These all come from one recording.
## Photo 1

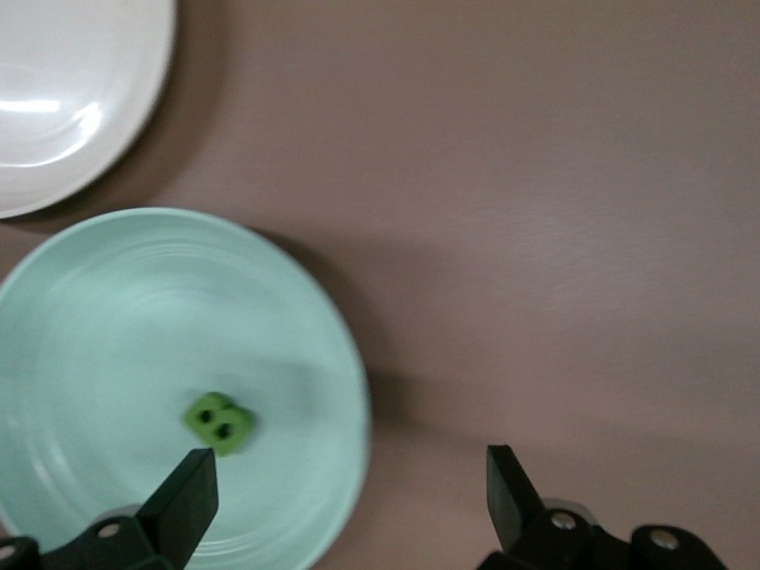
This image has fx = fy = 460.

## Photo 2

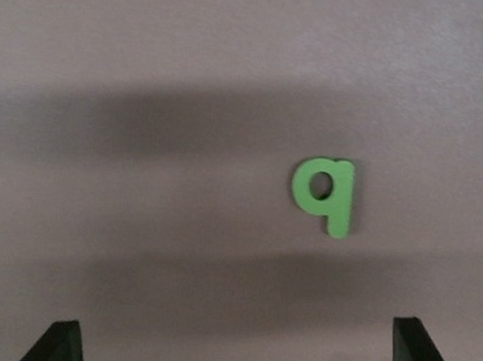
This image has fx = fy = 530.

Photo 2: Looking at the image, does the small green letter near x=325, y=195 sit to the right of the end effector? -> Yes.
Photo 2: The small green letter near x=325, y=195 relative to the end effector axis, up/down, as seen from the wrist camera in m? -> Up by 0.028 meters.
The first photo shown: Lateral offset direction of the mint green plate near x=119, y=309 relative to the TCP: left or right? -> Left.
